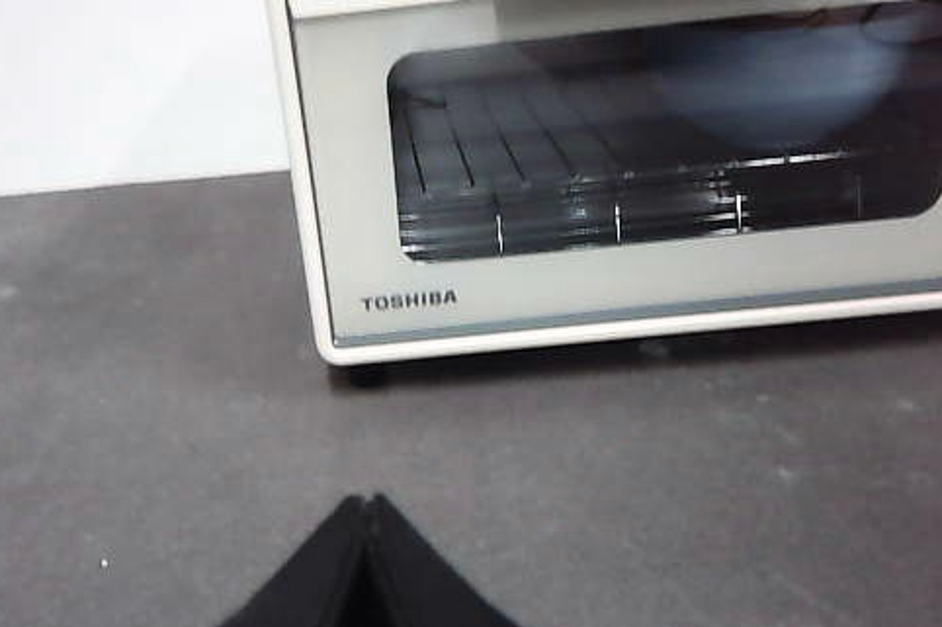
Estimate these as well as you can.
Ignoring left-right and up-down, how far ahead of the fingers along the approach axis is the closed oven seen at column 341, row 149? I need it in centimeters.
25.0cm.
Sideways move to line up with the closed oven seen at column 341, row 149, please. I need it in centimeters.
Left 1.0cm.
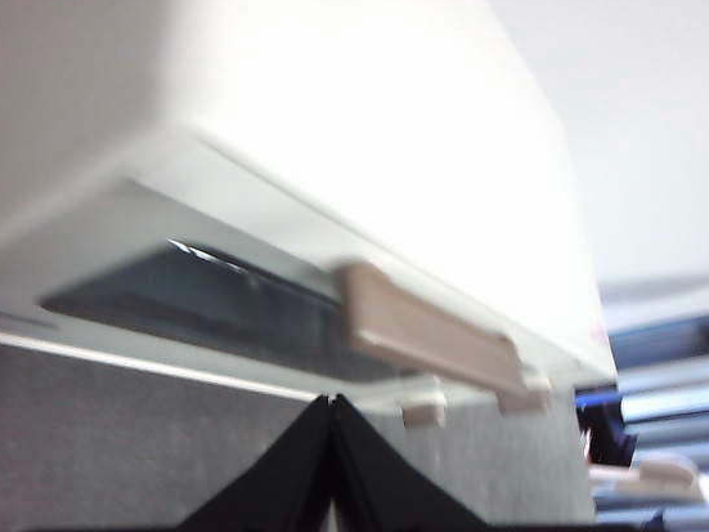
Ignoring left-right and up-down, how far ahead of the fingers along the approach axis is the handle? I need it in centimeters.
9.3cm.
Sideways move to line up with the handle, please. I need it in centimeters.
Right 3.6cm.
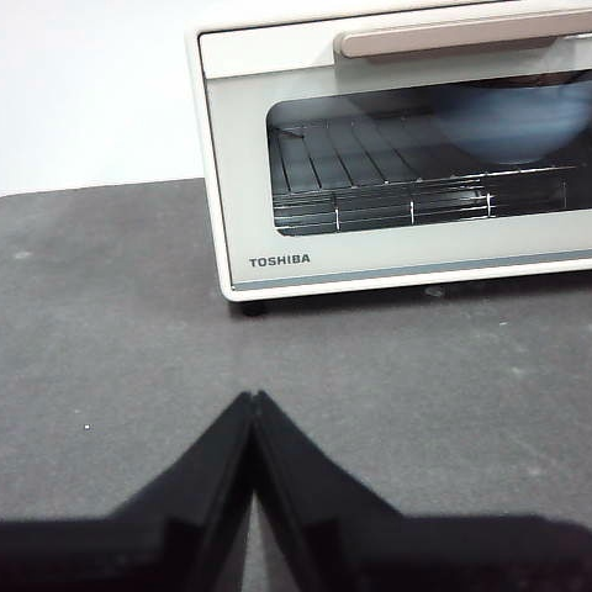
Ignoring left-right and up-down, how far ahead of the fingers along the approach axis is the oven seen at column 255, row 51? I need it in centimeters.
24.0cm.
